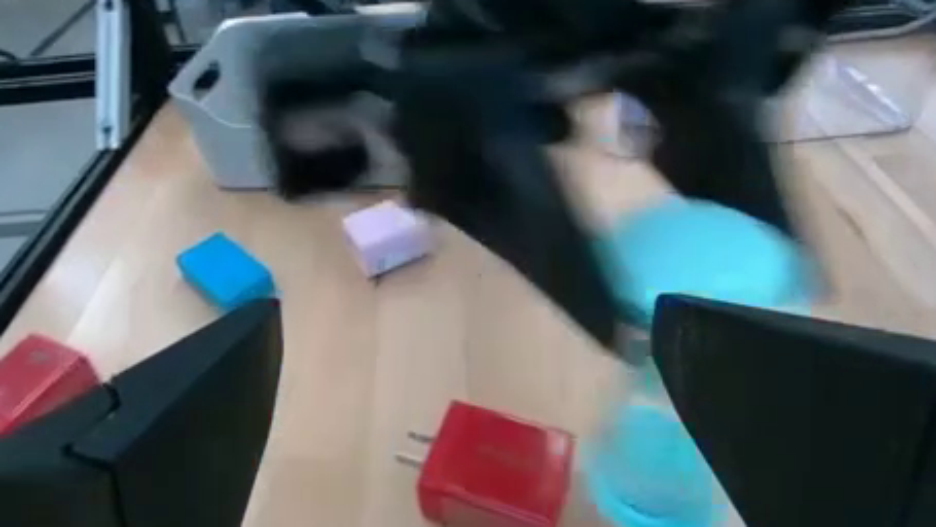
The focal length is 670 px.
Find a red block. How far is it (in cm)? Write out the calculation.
Position in the image: (494, 472)
Edge pixels: (426, 458), (565, 497)
Apparent span = √((565 - 426)² + (497 - 458)²) = 144 px
Actual span ≈ 5.7 cm
Depth = focal length × actual span / apparent span = 670 × 5.7 / 144 = 26.5 cm
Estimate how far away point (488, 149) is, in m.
0.165
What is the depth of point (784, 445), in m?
0.076
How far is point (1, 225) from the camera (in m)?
2.015
